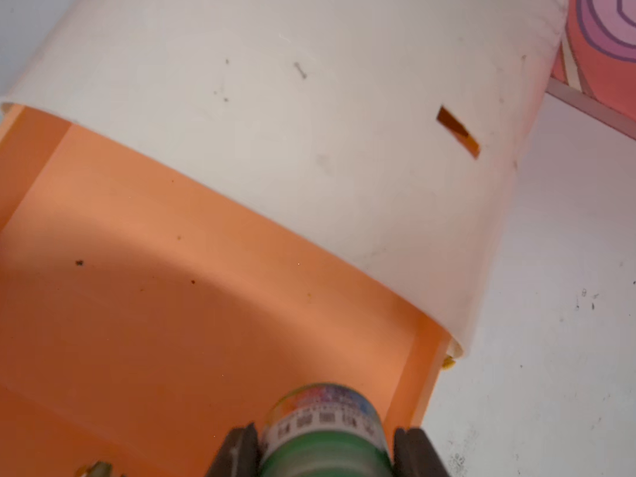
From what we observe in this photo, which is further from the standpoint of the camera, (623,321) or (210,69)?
(623,321)

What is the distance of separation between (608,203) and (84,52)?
47.0cm

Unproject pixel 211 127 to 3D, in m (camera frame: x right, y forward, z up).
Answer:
(-0.031, 0.116, 0.031)

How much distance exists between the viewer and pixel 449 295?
0.142 meters

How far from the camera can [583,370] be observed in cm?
37.0

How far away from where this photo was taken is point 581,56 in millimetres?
399

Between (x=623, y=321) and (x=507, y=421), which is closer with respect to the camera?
(x=507, y=421)

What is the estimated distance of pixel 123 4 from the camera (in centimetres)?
12.9

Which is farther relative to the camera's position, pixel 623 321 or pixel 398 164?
pixel 623 321

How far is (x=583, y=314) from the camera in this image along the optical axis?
1.243 feet

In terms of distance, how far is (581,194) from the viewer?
1.313ft

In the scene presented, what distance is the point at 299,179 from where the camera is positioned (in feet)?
0.388

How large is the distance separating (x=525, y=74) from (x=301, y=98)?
108 mm

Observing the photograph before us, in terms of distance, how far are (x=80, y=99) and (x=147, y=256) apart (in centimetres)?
7.5

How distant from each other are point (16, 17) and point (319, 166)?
42.1 cm

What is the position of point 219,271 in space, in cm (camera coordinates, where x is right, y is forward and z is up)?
(-4.4, 17.9, -1.4)

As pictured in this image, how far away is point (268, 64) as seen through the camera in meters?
0.122

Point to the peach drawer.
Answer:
[64, 364]
